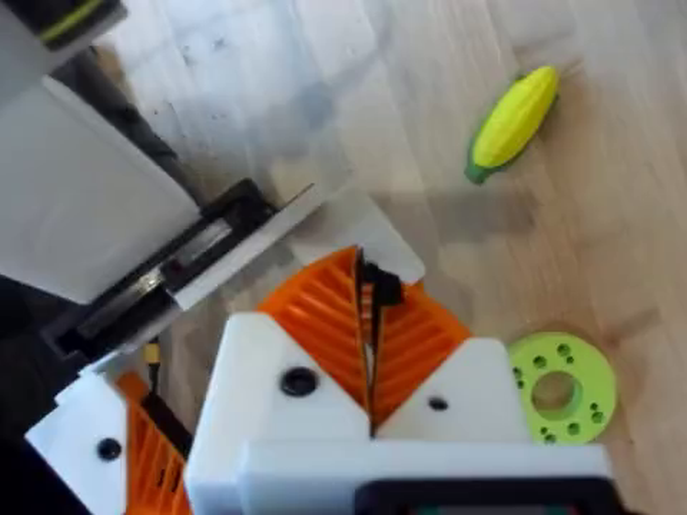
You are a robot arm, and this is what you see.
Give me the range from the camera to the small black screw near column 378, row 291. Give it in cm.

18 cm

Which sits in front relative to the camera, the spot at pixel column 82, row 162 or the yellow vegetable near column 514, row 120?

the spot at pixel column 82, row 162

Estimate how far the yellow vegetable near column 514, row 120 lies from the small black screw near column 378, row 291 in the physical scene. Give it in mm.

220 mm

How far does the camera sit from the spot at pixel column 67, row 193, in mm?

161 mm

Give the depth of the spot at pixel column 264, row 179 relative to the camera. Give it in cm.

39 cm

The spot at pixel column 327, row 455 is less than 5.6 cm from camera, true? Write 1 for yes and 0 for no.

0

